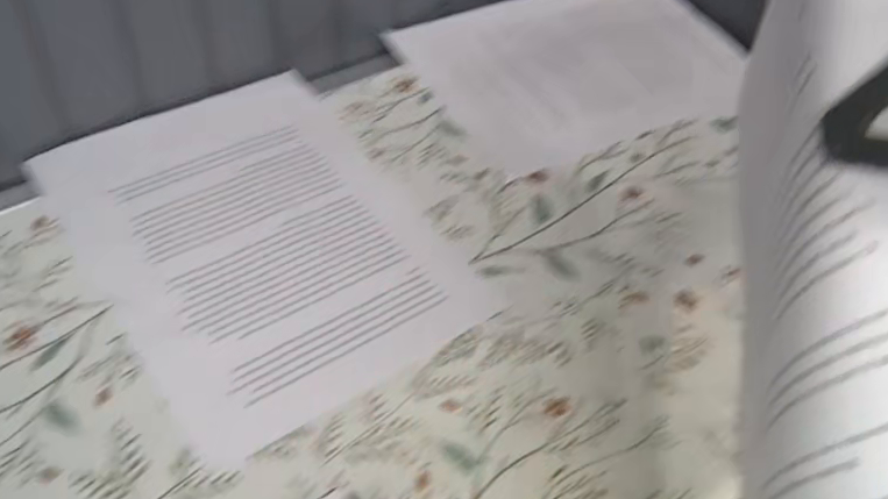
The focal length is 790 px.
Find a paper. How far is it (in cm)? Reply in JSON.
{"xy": [284, 282], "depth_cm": 51.2}
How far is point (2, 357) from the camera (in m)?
0.456
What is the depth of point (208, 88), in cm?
62.5
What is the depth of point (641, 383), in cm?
49.0
